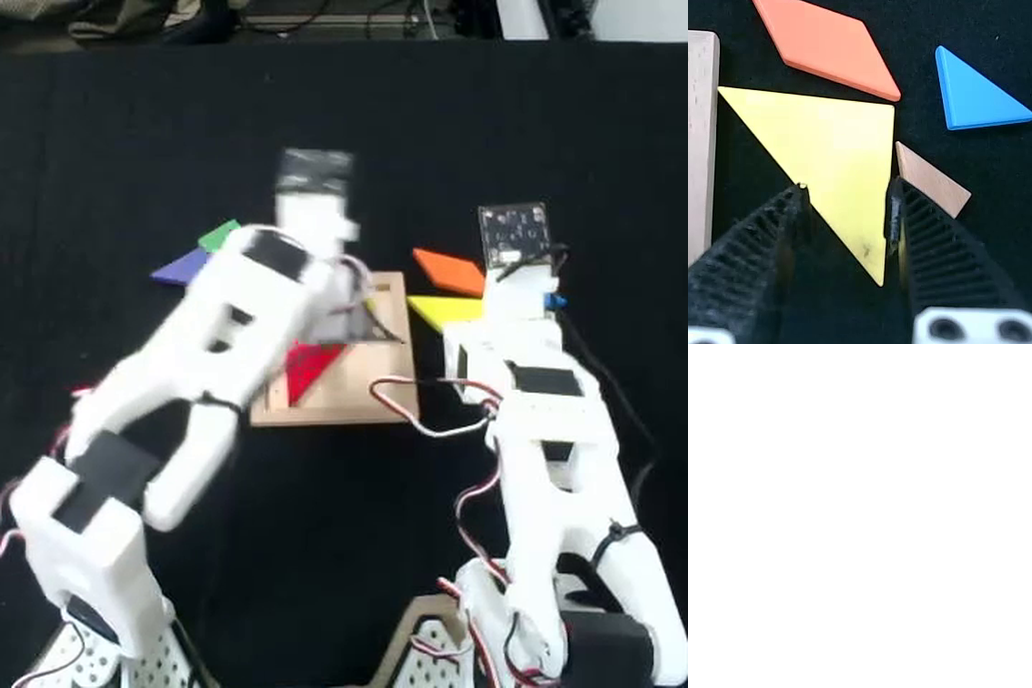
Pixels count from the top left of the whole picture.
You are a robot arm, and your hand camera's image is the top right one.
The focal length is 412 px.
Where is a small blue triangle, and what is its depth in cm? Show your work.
Position in the image: (975, 97)
Endpoints: (952, 129), (988, 79)
Size in pixels = √((988 - 952)² + (129 - 79)²) = 62 px
Real size ≈ 2.5 cm
Depth = focal length × real size / size in pixels = 412 × 2.5 / 62 = 16.6 cm
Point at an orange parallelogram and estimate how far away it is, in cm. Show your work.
Position in the image: (823, 41)
Endpoints: (812, 74), (834, 10)
Size in pixels = √((834 - 812)² + (74 - 10)²) = 68 px
Real size ≈ 2.8 cm
Depth = focal length × real size / size in pixels = 412 × 2.8 / 68 = 17.0 cm
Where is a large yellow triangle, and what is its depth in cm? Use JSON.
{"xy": [831, 153], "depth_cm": 15.9}
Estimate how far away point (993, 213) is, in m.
0.166
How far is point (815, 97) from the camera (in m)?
0.163
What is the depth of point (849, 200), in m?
0.158
